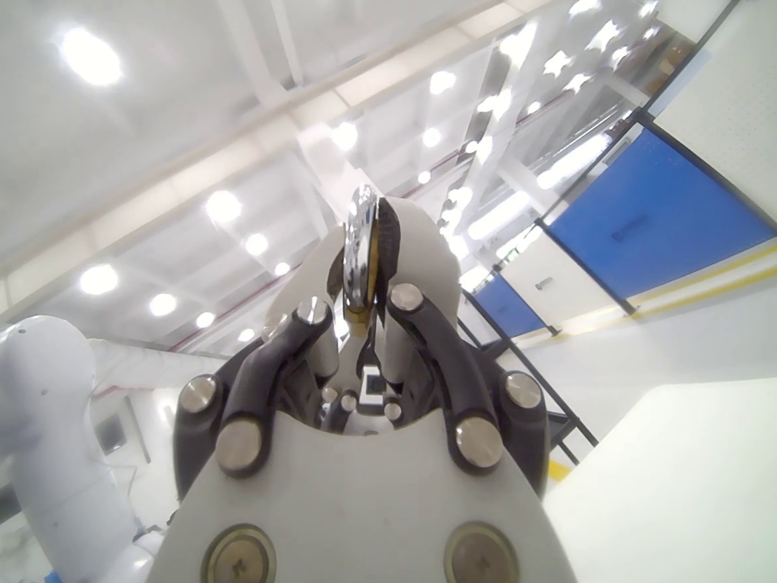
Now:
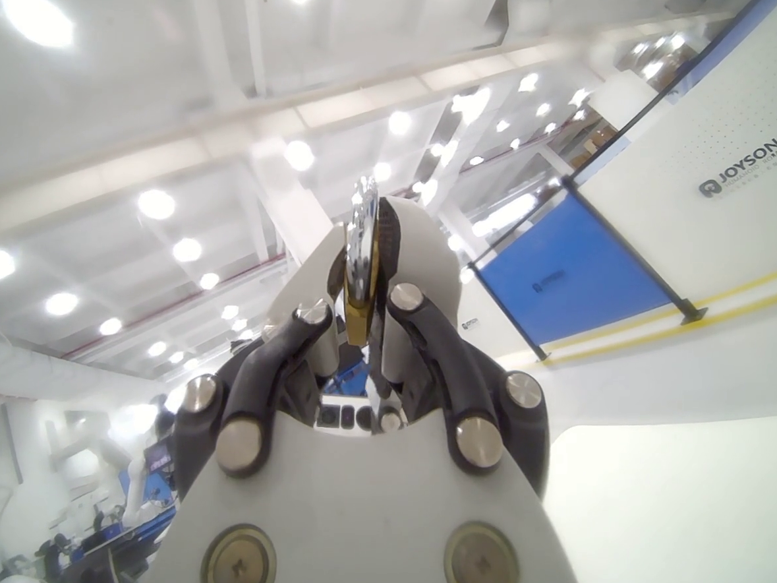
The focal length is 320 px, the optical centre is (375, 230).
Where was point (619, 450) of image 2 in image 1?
[708, 409]
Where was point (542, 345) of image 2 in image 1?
[629, 298]
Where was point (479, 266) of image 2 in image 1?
[548, 221]
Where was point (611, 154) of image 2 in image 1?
[689, 74]
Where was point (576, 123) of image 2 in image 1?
[647, 43]
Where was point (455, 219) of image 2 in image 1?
[517, 174]
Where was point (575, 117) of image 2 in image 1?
[645, 35]
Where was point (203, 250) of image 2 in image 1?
[271, 242]
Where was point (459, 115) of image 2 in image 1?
[507, 59]
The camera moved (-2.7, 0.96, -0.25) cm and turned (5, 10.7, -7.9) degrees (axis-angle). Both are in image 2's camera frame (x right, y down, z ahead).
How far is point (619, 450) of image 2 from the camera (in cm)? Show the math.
Same point in image 1: (708, 409)
Lens distortion: too large to triangulate
Estimated depth ~ 43.7 cm
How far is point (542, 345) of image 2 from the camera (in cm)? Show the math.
Same point in image 1: (629, 298)
Lens distortion: small
Without the rotation = (629, 298) rotated by (-5, -10.7, 7.9) degrees = (536, 346)
Disparity in x = 536 - 542 = -6 px, too small to triangulate
Estimated depth ~ 306.6 cm
